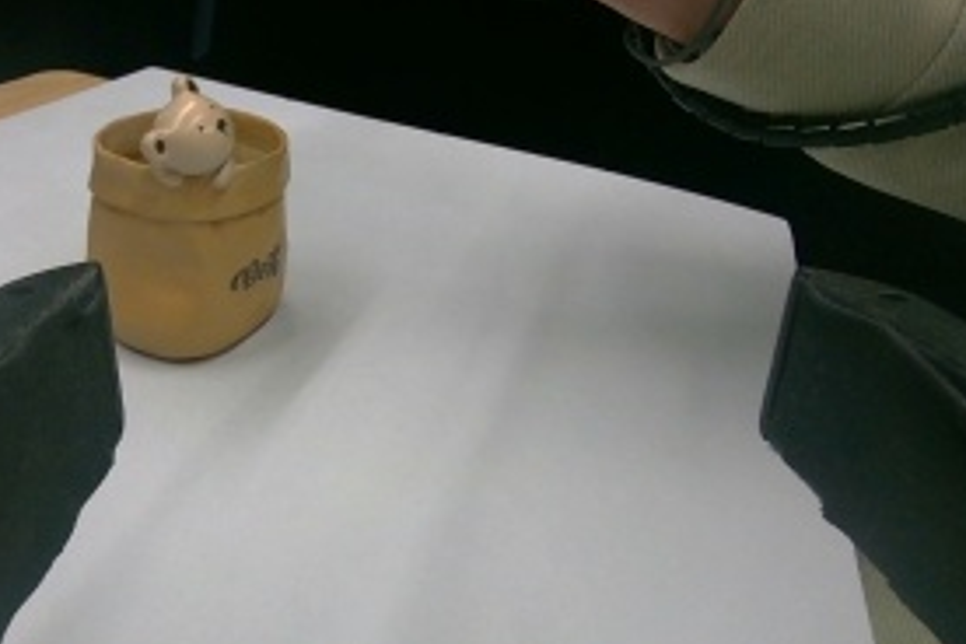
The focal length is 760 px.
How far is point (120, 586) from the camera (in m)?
0.21
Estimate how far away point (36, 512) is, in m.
0.08
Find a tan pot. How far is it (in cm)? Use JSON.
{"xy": [190, 236], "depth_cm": 27.7}
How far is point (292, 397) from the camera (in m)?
0.29
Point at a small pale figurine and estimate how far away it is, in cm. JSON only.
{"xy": [190, 138], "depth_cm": 25.0}
